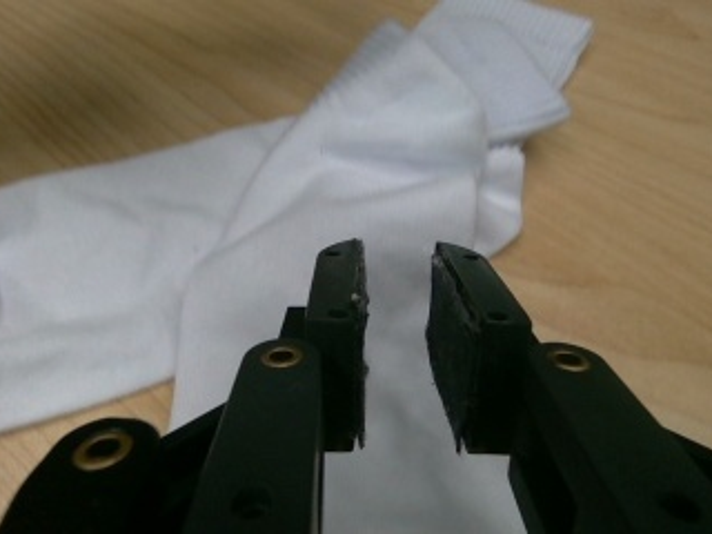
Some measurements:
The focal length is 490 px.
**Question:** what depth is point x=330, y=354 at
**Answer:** Approximately 75 mm.

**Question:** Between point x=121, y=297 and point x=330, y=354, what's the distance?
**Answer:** Approximately 98 mm.

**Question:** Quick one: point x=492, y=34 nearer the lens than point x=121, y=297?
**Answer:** No.

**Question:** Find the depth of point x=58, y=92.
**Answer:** Approximately 199 mm.

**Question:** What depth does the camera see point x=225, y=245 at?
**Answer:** Approximately 156 mm.

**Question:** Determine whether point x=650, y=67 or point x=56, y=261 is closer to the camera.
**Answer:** Point x=56, y=261.

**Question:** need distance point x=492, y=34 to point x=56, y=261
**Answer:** Approximately 185 mm.

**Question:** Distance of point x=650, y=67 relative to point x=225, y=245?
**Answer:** Approximately 202 mm.

